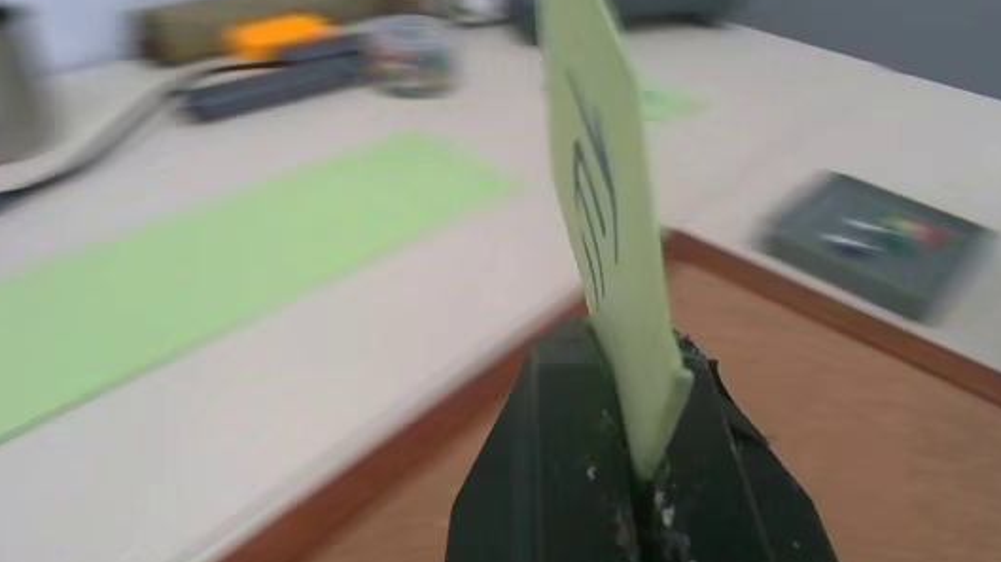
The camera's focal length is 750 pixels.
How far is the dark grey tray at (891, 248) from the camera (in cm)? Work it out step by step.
Actual span ≈ 8.9 cm
Opposite edges: (790, 202), (959, 279)
Span in the image = √((959 - 790)² + (279 - 202)²) = 186 px
Distance = focal length × actual span / span in the image = 750 × 8.9 / 186 = 35.9 cm
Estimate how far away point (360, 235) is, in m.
0.362
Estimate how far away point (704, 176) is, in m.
0.433
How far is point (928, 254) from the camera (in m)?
0.361
